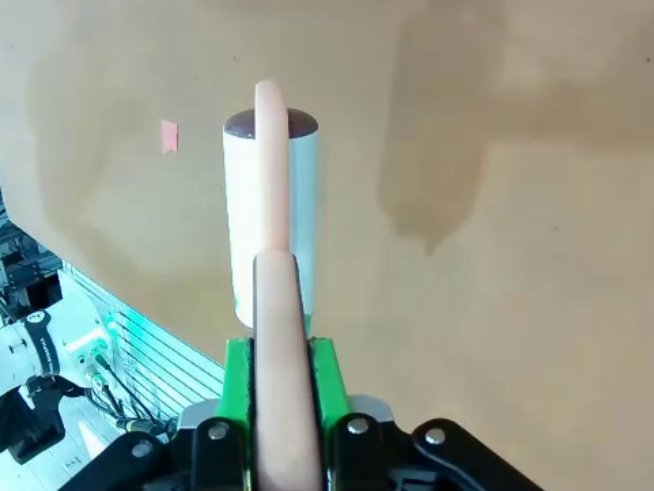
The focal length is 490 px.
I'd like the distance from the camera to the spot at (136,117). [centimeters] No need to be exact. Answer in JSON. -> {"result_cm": 46}
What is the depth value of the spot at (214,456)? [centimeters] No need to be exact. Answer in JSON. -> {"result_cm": 11}
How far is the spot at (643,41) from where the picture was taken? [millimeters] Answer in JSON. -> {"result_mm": 187}
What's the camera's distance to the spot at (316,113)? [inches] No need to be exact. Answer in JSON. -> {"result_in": 13}
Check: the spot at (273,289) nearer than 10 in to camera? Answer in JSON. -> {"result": true}
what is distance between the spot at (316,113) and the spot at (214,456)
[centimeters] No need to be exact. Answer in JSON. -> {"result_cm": 26}
